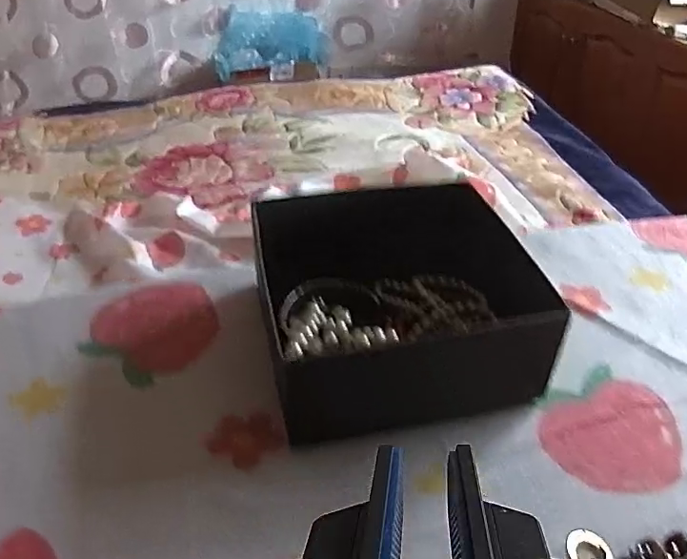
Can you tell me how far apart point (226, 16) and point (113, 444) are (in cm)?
195.4

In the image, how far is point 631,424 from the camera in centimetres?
26.1

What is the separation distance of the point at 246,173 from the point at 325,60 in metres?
1.122

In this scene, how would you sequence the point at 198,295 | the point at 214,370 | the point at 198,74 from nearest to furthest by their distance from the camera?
the point at 214,370 < the point at 198,295 < the point at 198,74

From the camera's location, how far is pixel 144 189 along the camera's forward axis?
1.034 m

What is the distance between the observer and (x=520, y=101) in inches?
52.89

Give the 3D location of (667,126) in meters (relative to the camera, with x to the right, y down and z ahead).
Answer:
(0.942, -0.473, 1.508)

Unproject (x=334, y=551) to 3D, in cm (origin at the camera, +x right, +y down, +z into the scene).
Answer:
(-0.2, 4.3, 8.7)

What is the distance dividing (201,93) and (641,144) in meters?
1.295

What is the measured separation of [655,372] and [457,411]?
0.405 ft

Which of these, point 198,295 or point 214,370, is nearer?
point 214,370

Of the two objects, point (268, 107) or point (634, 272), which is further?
point (268, 107)

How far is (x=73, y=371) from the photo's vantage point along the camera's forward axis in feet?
0.950

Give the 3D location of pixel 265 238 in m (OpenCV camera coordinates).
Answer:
(-0.043, -0.022, 0.320)

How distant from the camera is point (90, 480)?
0.774 feet

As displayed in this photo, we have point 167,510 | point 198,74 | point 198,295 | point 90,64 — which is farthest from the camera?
point 198,74

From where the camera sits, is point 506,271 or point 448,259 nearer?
point 506,271

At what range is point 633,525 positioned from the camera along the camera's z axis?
0.215 m

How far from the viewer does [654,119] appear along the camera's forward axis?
1554mm

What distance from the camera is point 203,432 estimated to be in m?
0.261

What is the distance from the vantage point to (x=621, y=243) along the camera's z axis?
39.8cm

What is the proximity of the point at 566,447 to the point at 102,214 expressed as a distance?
86.3 centimetres

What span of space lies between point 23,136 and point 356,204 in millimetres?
1156
